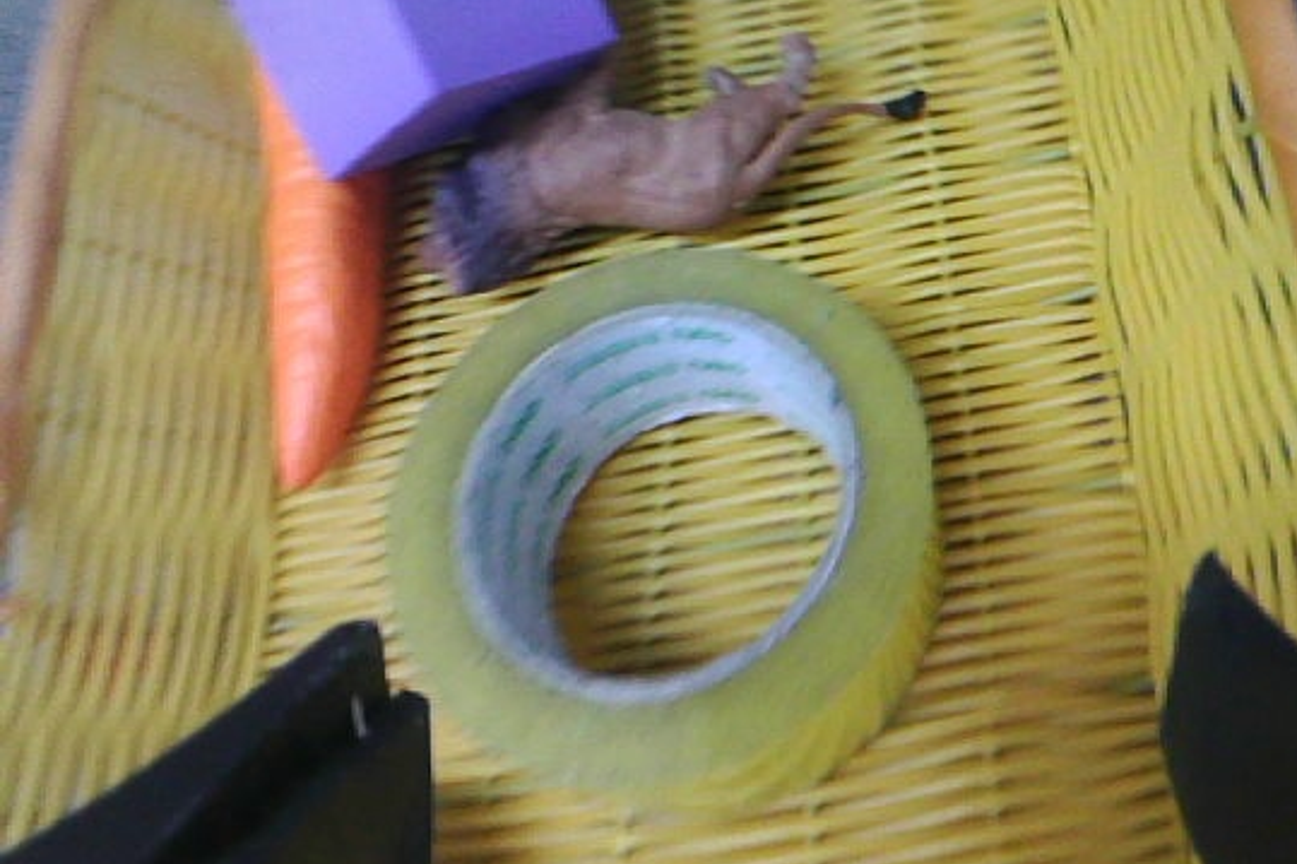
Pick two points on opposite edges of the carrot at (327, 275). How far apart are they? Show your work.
Real size ≈ 2.8 cm
Endpoints: (268, 279), (381, 273)
Size in pixels = √((381 − 268)² + (279 − 273)²) = 113 px
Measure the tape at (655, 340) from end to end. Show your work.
Real size ≈ 11.5 cm
Endpoints: (664, 253), (664, 807)
Size in pixels = 807 − 253 = 554 px
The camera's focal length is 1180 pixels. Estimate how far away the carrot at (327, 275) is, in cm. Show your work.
Distance from the camera = focal length × real size / size in pixels = 1180 × 2.8 / 113 = 29.2 cm
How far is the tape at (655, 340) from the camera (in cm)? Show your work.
Distance from the camera = focal length × real size / size in pixels = 1180 × 11.5 / 554 = 24.5 cm
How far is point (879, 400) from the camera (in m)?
0.237
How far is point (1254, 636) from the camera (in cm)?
10.1
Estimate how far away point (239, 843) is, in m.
0.085
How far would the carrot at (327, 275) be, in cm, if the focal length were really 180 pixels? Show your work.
Distance from the camera = focal length × real size / size in pixels = 180 × 2.8 / 113 = 4.5 cm
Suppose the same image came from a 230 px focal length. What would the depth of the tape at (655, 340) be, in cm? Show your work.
Distance from the camera = focal length × real size / size in pixels = 230 × 11.5 / 554 = 4.8 cm
